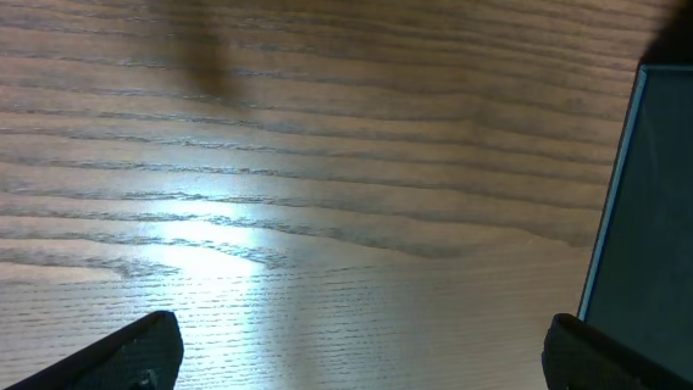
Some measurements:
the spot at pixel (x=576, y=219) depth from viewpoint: 21 cm
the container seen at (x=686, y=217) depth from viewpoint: 17 cm
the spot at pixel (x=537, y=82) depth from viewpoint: 18 cm
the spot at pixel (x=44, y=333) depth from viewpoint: 18 cm
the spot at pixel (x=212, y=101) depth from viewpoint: 15 cm
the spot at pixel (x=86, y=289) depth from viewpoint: 17 cm
